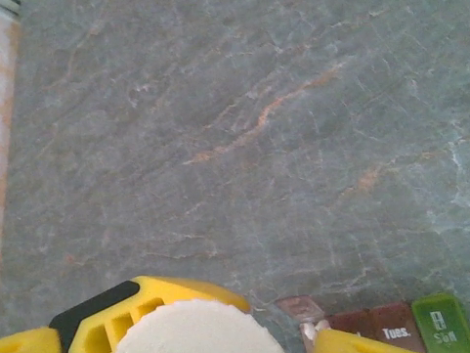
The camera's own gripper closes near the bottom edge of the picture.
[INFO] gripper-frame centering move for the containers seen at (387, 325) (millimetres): 145 to the right, 125 down
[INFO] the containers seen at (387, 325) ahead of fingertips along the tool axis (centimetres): 13.9
